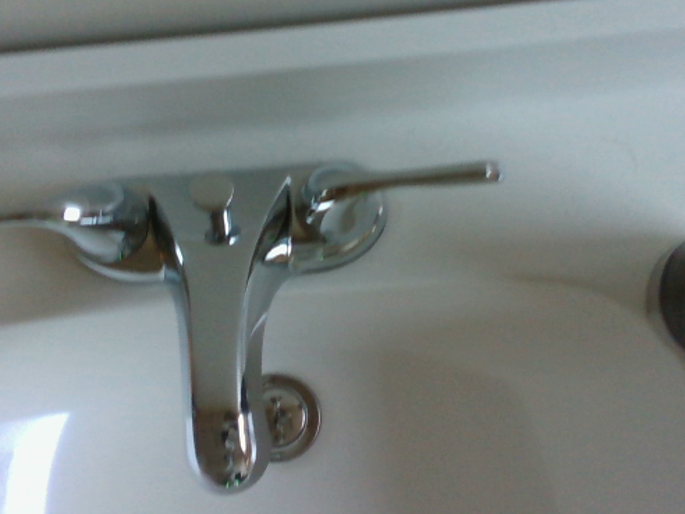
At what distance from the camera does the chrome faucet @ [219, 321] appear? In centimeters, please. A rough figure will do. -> Depth: 32 cm.
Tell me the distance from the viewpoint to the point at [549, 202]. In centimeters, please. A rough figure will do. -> Around 39 cm.
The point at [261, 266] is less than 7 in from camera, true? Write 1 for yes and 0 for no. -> 0
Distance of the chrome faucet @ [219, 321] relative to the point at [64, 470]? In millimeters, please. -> Close to 115 mm.
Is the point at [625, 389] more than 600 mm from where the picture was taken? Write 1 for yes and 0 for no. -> 0
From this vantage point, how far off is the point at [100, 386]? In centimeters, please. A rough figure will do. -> 38 cm from the camera.
